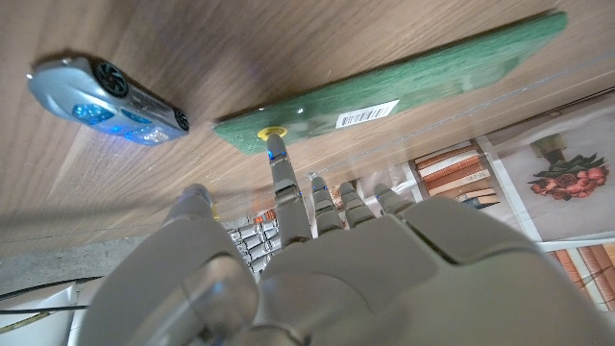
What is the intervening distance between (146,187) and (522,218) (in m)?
0.68

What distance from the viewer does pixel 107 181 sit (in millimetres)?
237

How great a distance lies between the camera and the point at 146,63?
11.0 centimetres

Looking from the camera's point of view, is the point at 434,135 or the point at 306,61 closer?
the point at 306,61

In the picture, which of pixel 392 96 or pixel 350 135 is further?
pixel 350 135

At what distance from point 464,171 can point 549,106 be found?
169 millimetres

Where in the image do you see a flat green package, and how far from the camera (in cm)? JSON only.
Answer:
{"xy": [413, 79], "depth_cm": 17.6}

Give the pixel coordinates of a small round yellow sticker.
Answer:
(277, 130)

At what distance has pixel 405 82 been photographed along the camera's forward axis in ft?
0.58

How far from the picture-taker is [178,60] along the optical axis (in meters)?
0.11

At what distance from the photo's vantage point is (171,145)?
0.20 meters

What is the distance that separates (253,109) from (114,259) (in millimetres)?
824

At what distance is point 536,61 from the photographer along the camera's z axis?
0.690 feet

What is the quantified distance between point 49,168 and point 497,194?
70.0 cm

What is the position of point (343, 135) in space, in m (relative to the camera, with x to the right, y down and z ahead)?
(0.053, -0.051, 0.277)

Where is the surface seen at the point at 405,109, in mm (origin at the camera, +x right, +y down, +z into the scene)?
(114, -71, 237)

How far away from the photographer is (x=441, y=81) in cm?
19.1

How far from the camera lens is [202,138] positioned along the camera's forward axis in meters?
0.20
